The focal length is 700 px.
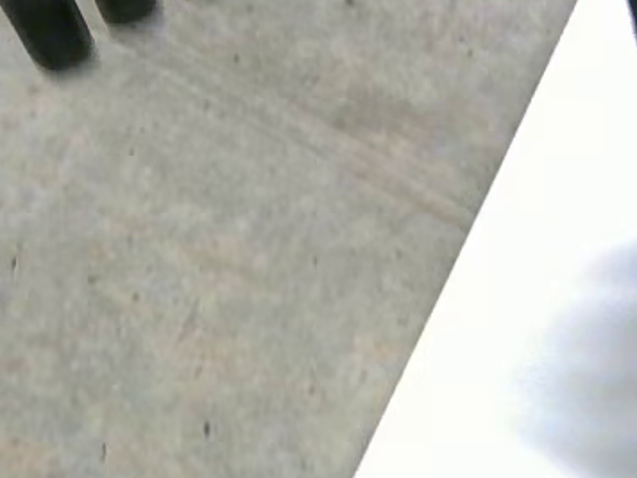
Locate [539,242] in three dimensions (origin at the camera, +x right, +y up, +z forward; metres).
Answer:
(0.111, -0.001, 0.355)

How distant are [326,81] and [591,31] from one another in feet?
0.588

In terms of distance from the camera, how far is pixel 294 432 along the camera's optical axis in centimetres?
47.0

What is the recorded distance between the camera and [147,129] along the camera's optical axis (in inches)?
18.59

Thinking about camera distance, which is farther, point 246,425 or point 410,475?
point 246,425

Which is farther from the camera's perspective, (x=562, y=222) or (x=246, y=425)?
(x=246, y=425)

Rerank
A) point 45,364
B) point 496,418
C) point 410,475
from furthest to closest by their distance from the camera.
point 45,364 → point 410,475 → point 496,418

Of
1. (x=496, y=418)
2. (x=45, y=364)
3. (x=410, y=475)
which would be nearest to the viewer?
(x=496, y=418)

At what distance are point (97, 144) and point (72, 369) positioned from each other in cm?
14.8

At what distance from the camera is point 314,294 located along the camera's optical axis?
1.571 feet

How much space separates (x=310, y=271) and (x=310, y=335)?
0.141 feet

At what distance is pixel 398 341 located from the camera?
0.484 meters

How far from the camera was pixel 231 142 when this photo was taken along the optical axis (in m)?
0.480

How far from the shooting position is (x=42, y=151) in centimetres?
46.1

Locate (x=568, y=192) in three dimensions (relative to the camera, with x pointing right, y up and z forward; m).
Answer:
(0.125, 0.024, 0.351)

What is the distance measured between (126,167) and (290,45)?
0.143 m

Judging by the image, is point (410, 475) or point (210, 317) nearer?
point (410, 475)

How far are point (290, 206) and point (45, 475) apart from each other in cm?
23.0

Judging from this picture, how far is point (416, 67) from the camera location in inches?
19.80

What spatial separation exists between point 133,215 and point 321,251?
128 millimetres

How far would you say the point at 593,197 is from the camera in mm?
316

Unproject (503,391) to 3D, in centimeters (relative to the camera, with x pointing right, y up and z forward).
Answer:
(8.1, -6.6, 31.1)

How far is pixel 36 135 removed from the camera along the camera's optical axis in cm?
46.1
